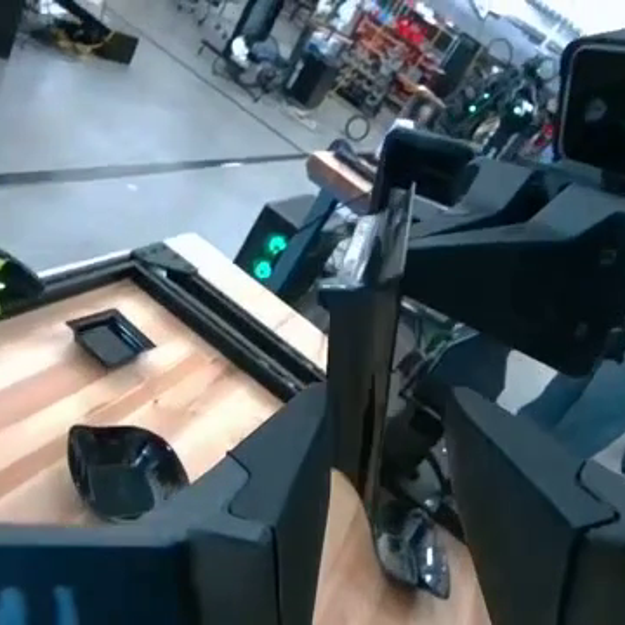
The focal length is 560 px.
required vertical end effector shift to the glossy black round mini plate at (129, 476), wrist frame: Down 203 mm.
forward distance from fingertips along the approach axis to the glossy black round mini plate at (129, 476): 261 mm.
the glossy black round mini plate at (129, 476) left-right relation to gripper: Left.
